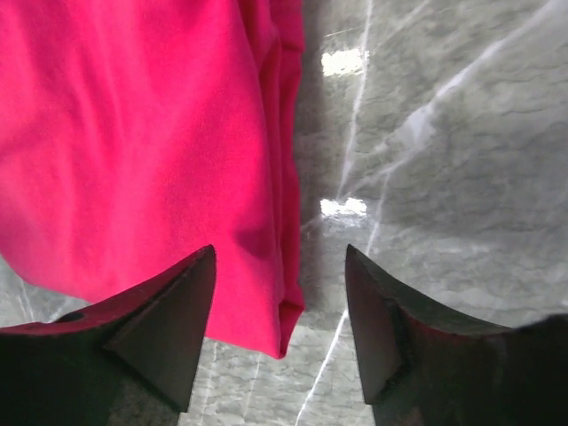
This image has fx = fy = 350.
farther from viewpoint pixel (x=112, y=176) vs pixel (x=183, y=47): Pixel (x=112, y=176)
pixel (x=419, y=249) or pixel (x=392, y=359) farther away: Pixel (x=419, y=249)
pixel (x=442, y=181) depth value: 15.0 cm
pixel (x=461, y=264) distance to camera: 16.0 cm
